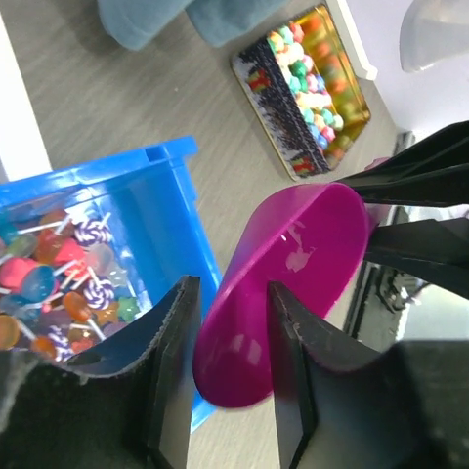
Camera view: the blue bin at (143, 185) left or right of the gripper?
left
How much more must the gripper move forward for its fingers to be level with the magenta scoop at (305, 236), in inches? Number only.
1.5
Along the gripper's pointing direction, how far is the fingertip plane from the blue bin at (143, 185), in inches? Number only.
5.7
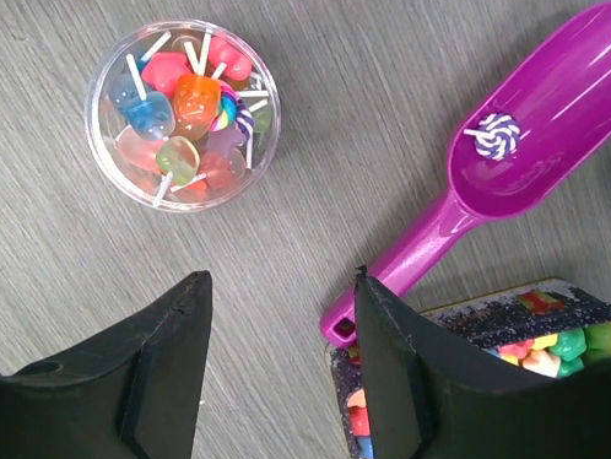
Camera view: the magenta scoop at (585, 80) left or right of the gripper?
right
How much more must the gripper move forward for its fingers to be level with the magenta scoop at (585, 80), in inches? Number only.
5.1
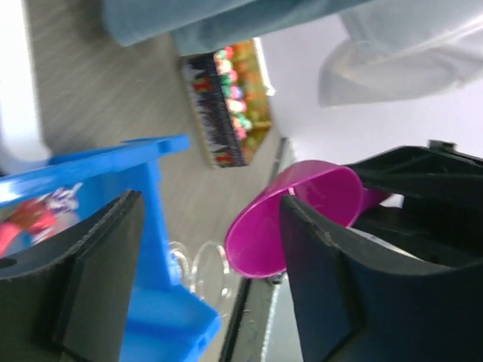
Camera view: the blue bin at (170, 326) left or right of the gripper?
left
How much more must the gripper move forward for its fingers to be level with the purple scoop at (332, 187), in inches? Number only.
1.9
